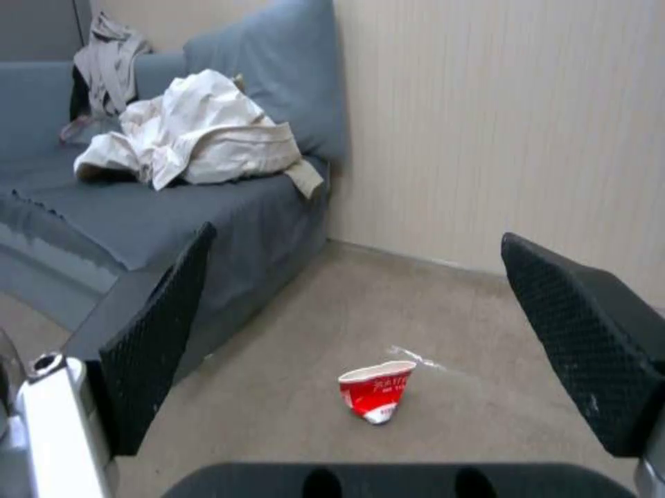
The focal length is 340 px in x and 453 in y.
Does the point at (118, 180) lie farther from the camera than the point at (100, 72)?
Answer:
no
The point at (357, 84) closer than the point at (188, 203)?
Answer:
no
Say the depth of the point at (363, 350).
Answer:
approximately 845 mm
If you stretched a string from the point at (357, 84) straight to the point at (492, 234), how long would it be?
Answer:
approximately 569 mm
I'd like the distance from the camera to the point at (262, 27).
Answer:
approximately 1082 mm
Distance of the point at (492, 234) from the lens?
Answer:
approximately 1059 mm
dist the point at (363, 350) to the point at (118, 180)?
Answer:
approximately 787 mm
